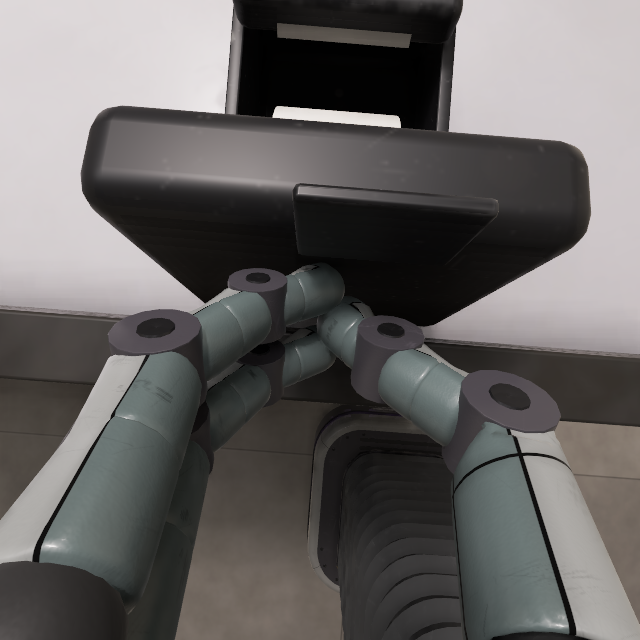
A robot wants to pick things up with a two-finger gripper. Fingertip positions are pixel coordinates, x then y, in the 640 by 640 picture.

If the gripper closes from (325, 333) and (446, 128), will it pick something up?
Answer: Yes

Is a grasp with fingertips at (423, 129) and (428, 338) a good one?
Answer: Yes

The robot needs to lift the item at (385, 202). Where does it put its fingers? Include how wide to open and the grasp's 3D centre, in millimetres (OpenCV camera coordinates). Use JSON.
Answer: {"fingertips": [[381, 279], [385, 170]], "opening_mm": 28, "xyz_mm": [15, -23, 92]}

